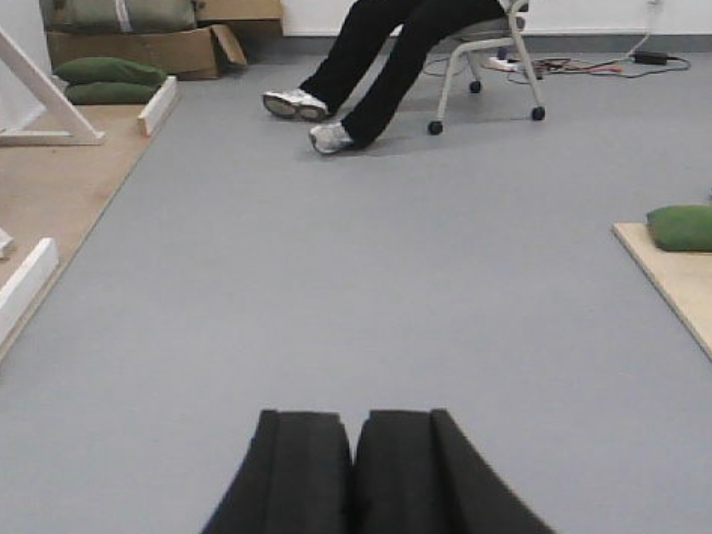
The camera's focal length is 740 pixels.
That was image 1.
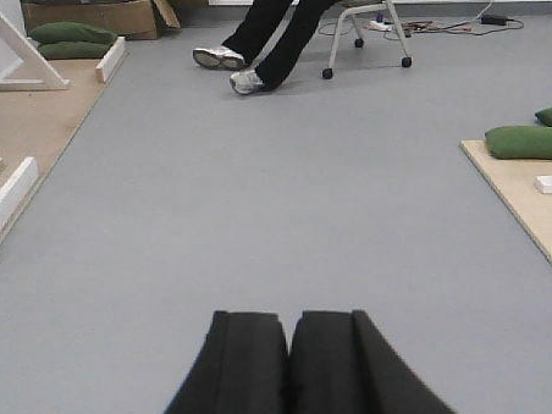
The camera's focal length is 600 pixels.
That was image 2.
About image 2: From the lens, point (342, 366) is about 0.11 metres away.
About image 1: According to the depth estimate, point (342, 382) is 1.59 metres from the camera.
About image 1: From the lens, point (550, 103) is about 3.45 metres away.
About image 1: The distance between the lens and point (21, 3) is 3.09 metres.
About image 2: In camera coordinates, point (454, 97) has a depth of 2.90 metres.
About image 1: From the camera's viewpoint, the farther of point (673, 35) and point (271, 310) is point (673, 35).
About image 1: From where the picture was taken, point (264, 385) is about 1.58 metres away.
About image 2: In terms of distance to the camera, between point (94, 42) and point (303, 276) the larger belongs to point (94, 42).
